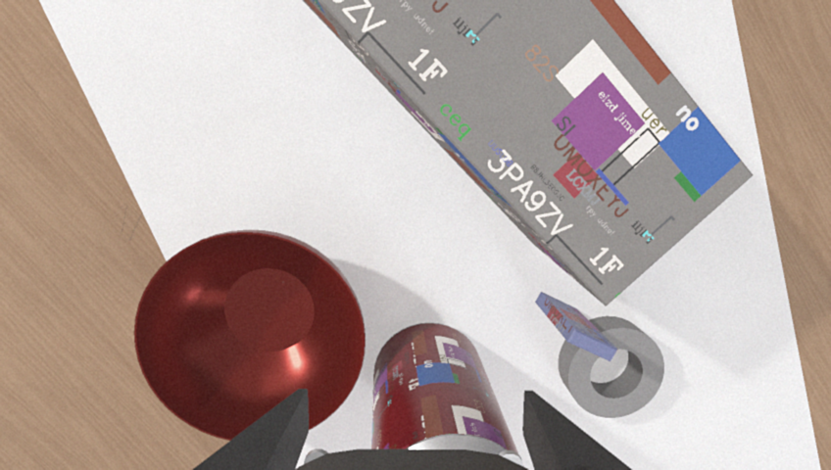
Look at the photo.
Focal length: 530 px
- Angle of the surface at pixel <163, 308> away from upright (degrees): 29
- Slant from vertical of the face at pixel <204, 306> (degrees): 52
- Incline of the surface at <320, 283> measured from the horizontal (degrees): 39
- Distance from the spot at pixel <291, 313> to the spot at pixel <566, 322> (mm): 156
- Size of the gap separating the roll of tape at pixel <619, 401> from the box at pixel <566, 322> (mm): 7
